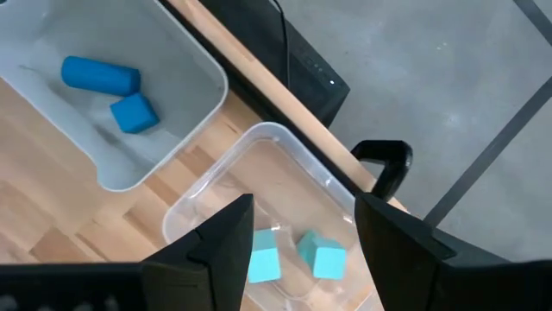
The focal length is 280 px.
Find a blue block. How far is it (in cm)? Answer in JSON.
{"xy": [90, 74], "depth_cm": 26.8}
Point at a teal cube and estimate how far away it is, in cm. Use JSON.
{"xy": [265, 271], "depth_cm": 26.2}
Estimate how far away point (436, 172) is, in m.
1.245
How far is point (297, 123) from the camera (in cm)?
32.4
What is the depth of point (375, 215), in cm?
8.6
